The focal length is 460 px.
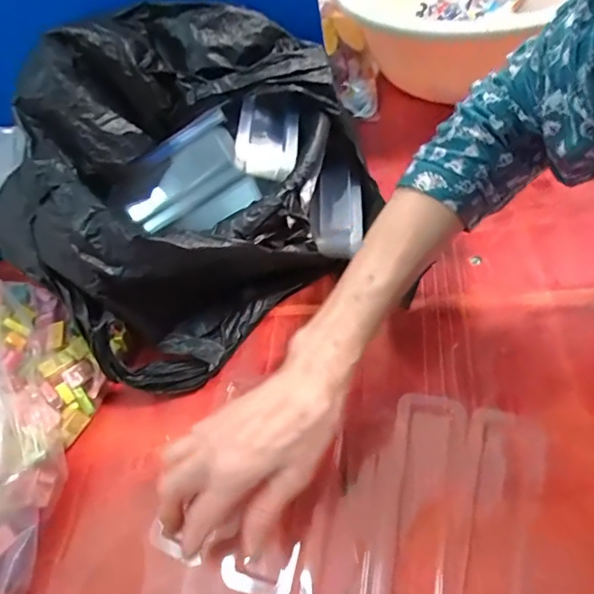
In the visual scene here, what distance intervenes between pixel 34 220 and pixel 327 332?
227 mm

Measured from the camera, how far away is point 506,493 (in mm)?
295

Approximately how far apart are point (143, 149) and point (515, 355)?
1.066 ft

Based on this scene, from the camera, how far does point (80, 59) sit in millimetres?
326

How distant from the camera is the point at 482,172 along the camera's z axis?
291 millimetres

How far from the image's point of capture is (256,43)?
0.392m

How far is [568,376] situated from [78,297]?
36.9cm

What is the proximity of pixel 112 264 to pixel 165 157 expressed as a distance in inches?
4.15

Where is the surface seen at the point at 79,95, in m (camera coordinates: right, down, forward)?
(-0.152, -0.140, 0.316)

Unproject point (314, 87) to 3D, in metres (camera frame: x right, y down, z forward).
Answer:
(0.014, -0.175, 0.385)

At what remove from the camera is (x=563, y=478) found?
0.293m

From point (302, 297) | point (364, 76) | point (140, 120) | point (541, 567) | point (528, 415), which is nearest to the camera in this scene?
point (541, 567)

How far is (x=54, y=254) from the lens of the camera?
1.065ft

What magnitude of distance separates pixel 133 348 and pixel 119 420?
6.3 cm

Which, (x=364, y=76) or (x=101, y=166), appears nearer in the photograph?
(x=101, y=166)

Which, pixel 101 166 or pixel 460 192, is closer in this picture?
pixel 460 192

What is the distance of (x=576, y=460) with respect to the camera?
0.981 ft

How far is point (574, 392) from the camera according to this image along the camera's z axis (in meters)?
0.327

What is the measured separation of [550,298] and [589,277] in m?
0.038

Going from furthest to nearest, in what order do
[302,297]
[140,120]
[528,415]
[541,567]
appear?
[302,297]
[140,120]
[528,415]
[541,567]

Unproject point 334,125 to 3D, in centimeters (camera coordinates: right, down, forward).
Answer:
(3.5, -15.8, 42.3)

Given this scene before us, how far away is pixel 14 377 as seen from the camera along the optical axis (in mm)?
366

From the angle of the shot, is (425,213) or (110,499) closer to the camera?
(425,213)
